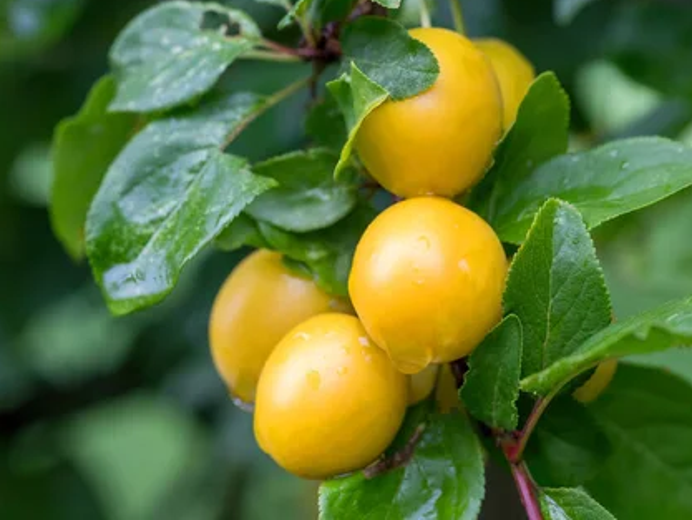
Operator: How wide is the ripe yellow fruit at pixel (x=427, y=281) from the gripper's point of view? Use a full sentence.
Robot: Side to side, the width of the ripe yellow fruit at pixel (x=427, y=281) is about 28 mm.
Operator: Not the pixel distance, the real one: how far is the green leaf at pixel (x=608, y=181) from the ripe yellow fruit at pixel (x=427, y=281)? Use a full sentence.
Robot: Taking depth into account, the green leaf at pixel (x=608, y=181) and the ripe yellow fruit at pixel (x=427, y=281) are 45 mm apart.
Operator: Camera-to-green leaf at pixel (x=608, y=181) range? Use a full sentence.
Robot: The distance between the lens and the green leaf at pixel (x=608, y=181) is 344 mm.
